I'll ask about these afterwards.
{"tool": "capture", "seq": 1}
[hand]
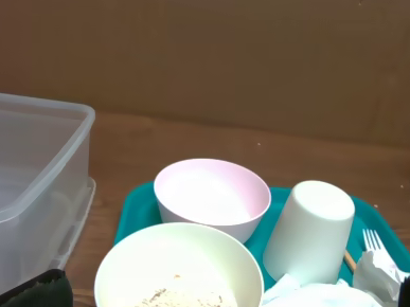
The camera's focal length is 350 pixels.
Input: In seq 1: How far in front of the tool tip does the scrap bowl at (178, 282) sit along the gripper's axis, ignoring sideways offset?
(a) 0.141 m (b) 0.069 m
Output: a
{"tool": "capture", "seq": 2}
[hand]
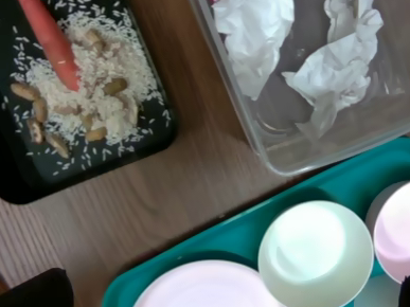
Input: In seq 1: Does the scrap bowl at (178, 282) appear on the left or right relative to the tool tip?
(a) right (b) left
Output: b
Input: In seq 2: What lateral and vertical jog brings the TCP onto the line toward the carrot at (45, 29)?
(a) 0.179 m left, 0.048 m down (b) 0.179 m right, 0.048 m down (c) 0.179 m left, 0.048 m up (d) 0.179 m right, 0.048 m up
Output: c
